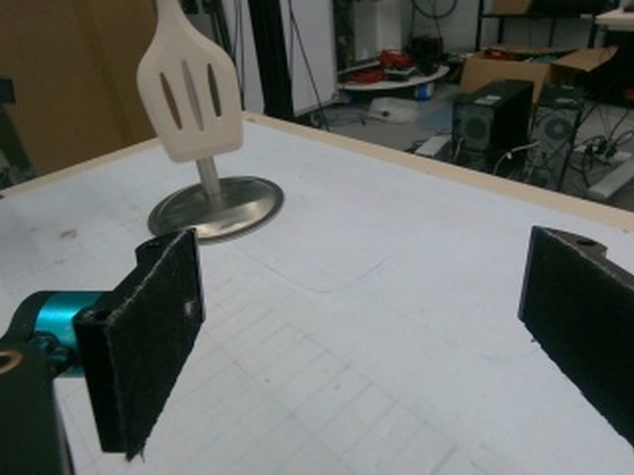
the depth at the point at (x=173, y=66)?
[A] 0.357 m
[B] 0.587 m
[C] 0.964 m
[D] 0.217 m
A
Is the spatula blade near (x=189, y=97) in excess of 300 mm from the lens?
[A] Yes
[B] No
A
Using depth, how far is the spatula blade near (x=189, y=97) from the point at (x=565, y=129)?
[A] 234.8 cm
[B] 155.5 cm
B
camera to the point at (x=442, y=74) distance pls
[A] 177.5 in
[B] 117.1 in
B
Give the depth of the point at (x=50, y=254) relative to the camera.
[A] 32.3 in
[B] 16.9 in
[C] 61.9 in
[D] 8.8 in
B
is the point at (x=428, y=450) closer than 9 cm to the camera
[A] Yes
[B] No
B
